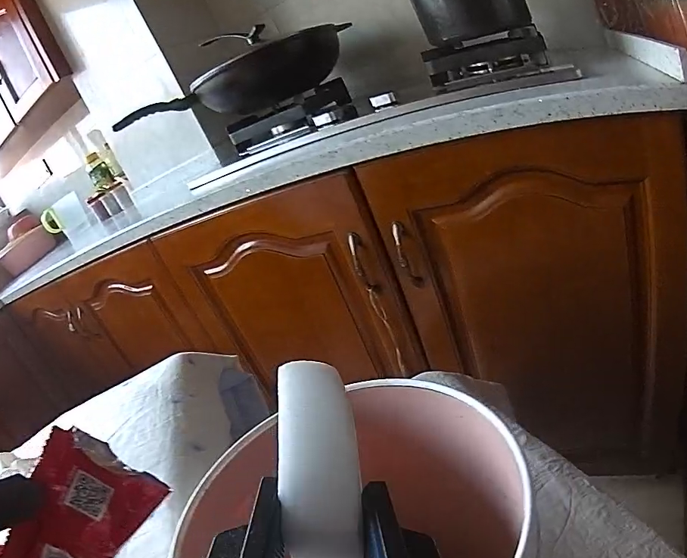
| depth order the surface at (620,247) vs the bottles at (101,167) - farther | The bottles at (101,167) |
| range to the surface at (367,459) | 12.3 inches |
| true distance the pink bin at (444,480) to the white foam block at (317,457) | 8.7 inches |
